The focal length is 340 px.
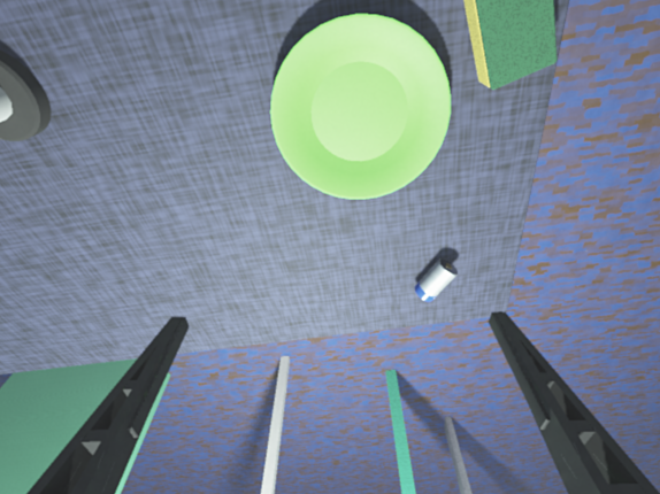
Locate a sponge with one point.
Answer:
[511,22]

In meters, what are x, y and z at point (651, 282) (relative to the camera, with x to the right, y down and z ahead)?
(1.425, 0.156, 1.443)

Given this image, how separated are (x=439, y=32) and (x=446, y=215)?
0.704ft

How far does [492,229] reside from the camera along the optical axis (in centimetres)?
46.1

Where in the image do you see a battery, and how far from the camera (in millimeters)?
(436, 279), 479 millimeters

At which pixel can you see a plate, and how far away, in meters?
(360, 106), 0.361 meters

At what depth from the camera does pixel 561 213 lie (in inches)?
48.57

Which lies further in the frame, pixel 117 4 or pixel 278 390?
pixel 278 390

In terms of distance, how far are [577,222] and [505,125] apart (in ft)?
3.81

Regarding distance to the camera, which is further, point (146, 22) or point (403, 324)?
point (403, 324)

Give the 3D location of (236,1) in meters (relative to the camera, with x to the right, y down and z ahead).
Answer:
(-0.086, -0.225, 0.311)

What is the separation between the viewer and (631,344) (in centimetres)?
171.1

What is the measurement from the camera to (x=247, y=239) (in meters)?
0.48

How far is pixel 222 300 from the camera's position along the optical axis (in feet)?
1.80

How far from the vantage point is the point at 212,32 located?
32.7cm

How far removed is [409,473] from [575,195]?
1310 mm

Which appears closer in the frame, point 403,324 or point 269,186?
point 269,186

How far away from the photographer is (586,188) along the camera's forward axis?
1171 millimetres

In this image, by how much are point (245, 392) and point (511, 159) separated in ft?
6.51

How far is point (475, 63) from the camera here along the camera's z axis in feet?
1.11
